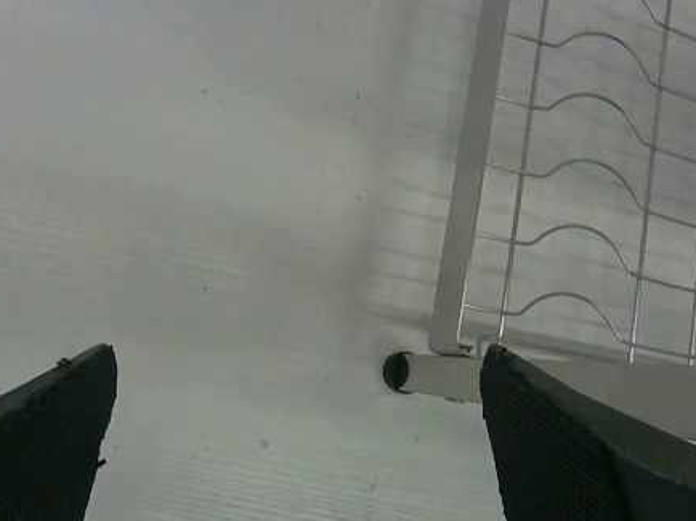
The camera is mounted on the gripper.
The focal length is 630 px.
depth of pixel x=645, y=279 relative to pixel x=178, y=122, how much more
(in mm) 68 mm
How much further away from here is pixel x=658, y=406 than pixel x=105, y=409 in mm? 34 mm
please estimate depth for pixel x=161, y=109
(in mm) 328 mm
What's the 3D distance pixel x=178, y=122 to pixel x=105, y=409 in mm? 220 mm
